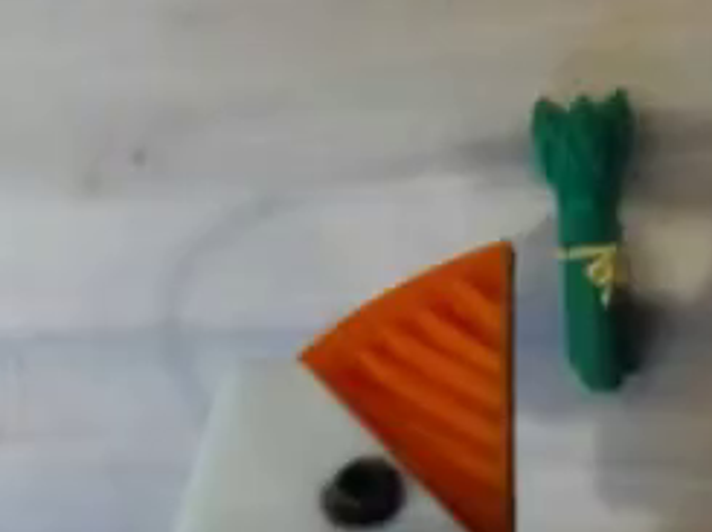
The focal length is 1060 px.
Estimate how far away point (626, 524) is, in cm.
37.4
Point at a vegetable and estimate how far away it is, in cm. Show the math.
Pixel: (585, 239)
Endpoints: (584, 97), (584, 382)
Size in the image = 382 - 97 = 285 px
Real size ≈ 9.4 cm
Depth = focal length * real size / size in the image = 1060 * 9.4 / 285 = 35.0 cm
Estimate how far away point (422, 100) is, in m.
0.38
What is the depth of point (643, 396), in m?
0.37
